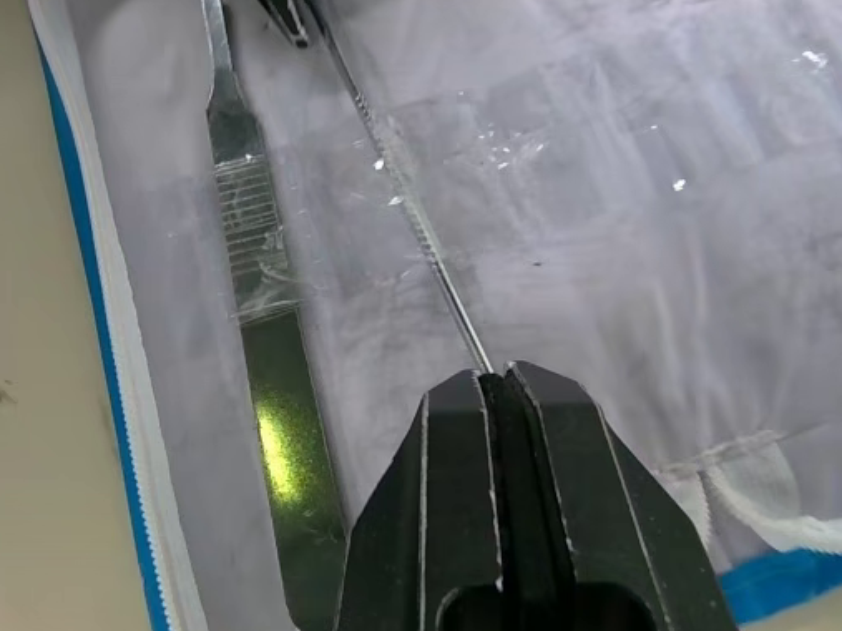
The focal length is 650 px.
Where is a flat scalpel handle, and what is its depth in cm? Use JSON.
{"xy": [269, 369], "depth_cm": 11.2}
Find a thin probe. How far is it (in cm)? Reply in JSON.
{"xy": [455, 304], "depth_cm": 11.3}
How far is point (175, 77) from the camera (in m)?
0.128
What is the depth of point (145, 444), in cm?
10.9
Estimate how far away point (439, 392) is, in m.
0.092
